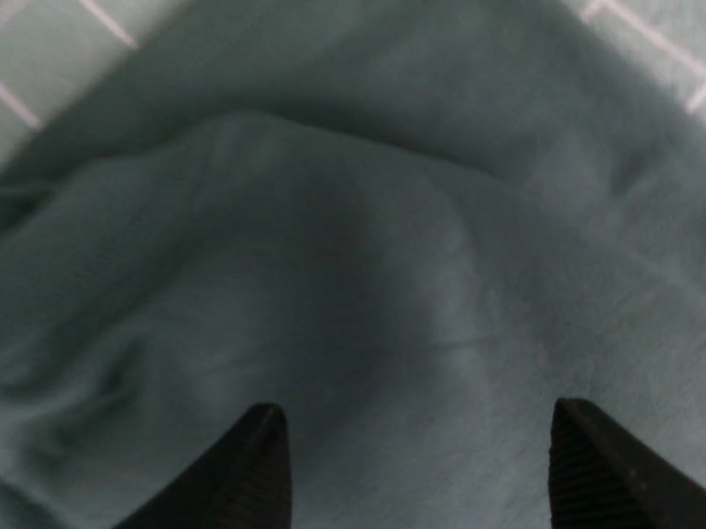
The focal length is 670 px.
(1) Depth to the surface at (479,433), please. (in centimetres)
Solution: 18.9 centimetres
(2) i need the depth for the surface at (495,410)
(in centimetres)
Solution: 19.0 centimetres
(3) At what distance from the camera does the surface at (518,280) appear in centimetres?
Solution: 19.8 centimetres
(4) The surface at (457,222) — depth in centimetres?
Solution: 20.3 centimetres
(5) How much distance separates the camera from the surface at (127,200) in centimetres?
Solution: 21.0 centimetres
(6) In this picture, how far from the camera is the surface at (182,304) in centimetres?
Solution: 20.3 centimetres
